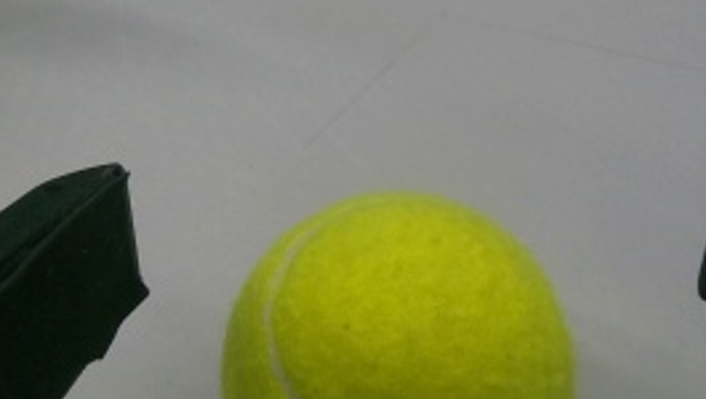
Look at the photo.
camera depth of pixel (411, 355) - 0.08 m
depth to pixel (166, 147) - 0.22 m
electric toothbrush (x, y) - not in view
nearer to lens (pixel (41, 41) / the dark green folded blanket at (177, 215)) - no dark green folded blanket visible
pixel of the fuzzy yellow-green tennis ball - (400, 341)
